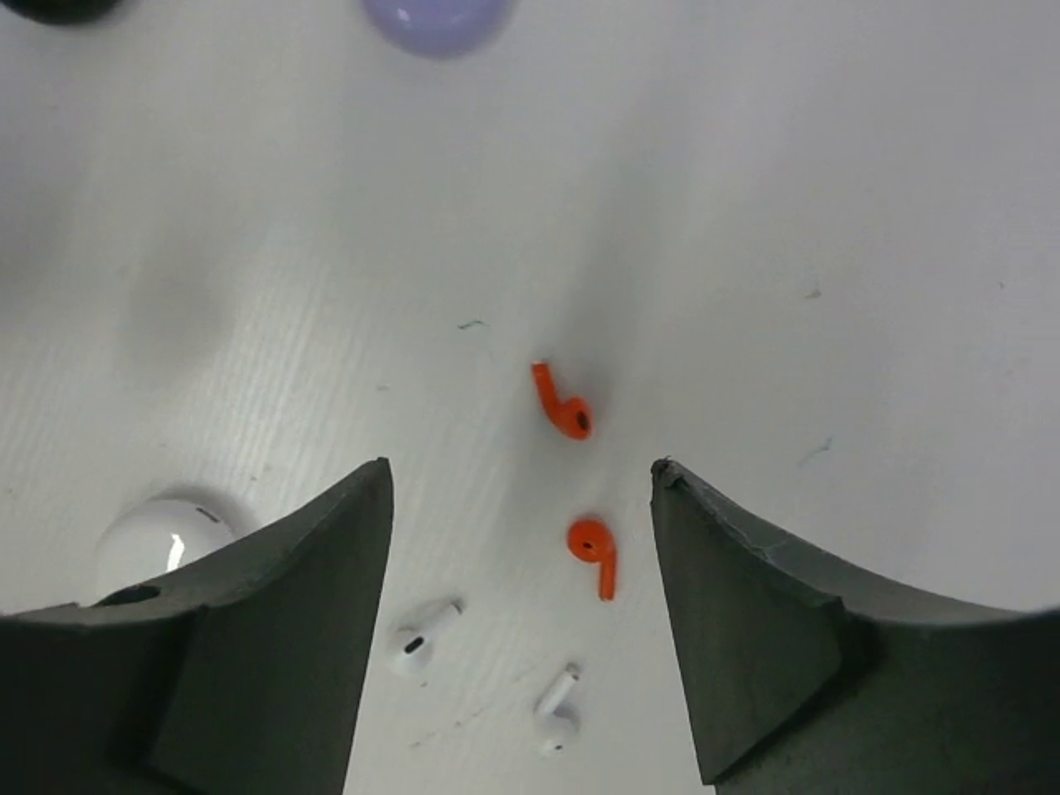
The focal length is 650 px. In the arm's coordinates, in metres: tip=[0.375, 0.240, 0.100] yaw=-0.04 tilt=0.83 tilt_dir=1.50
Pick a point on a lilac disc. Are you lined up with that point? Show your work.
Lilac disc: at (436, 28)
Spot straight below the gripper: (515, 432)
Offset right in the picture ≈ -0.025 m
Offset up in the picture ≈ 0.133 m
Picture right, in the arm's axes = (cos(yaw), sin(yaw)) = (cos(-0.04), sin(-0.04)) = (0.999, -0.040)
Picture up, in the arm's axes = (-sin(yaw), cos(yaw)) = (0.040, 0.999)
Move = offset right × picture right + offset up × picture up = -0.025 × (0.999, -0.040) + 0.133 × (0.040, 0.999) = (-0.020, 0.134) m
New position = tip + move = (0.375, 0.240) + (-0.020, 0.134) = (0.355, 0.374) m
Distance to move = √((-0.020)² + 0.134²) = 0.135 m
Lined up (within 0.02 m)? 0.135 ≥ 0.02, so no
